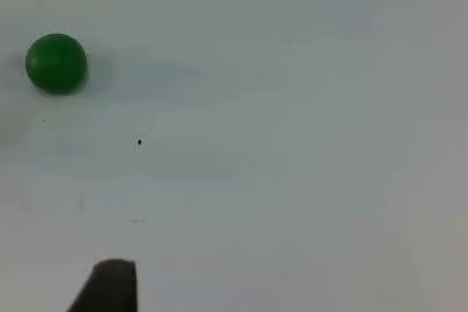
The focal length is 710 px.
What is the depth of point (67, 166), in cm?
48.2
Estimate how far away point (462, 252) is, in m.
0.425
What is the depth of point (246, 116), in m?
0.502
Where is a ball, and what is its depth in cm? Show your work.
Position in the image: (56, 57)
Edge pixels: (26, 63), (86, 63)
Span in the image = 86 - 26 = 60 px
True span: about 4.3 cm
Distance = focal length * true span / span in the image = 710 * 4.3 / 60 = 50.9 cm
